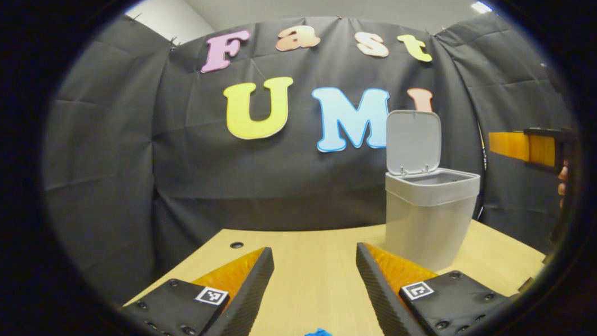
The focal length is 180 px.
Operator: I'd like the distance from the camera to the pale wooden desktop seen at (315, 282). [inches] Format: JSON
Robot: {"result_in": 15.9}
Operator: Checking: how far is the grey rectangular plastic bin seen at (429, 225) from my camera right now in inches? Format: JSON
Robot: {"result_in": 11.9}
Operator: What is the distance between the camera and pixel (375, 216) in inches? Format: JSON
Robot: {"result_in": 29.0}
